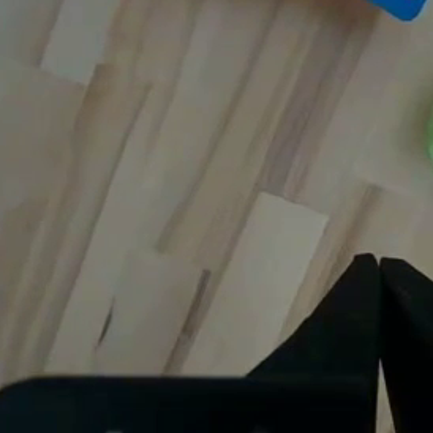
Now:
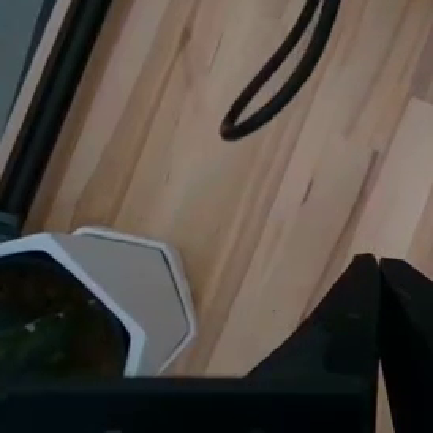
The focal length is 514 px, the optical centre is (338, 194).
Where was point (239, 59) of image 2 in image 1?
out of view
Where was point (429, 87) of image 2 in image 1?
[286, 178]
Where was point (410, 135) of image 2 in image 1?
[258, 245]
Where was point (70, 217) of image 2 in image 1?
out of view
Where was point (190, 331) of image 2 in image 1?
out of view
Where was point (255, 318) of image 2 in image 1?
out of view
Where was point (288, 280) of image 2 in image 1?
out of view
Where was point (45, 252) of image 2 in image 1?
out of view
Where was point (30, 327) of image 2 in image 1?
out of view
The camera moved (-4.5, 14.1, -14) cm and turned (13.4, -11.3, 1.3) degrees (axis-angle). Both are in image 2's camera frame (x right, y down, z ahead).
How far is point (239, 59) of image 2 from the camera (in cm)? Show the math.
Match in image 1: out of view, so can't triangulate
Estimated depth ≈ 40.8 cm
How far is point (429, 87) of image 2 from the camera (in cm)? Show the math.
Match in image 1: (286, 178)
Lens distortion: small
Without the rotation = (286, 178) rotated by (-13.4, 11.3, -1.3) degrees = (389, 300)
Shift in y = 300 − 87 = 213 px
Pixels from centre = 300 − 194 = 106 px
Depth = (focal length × move down − pixels from centre × move ahead) / shift = (514 × 14.1 − 106 × (-14)) / 213 = (7247.4 − (-1484)) / 213 = 8731.4 / 213 = 41.0 cm
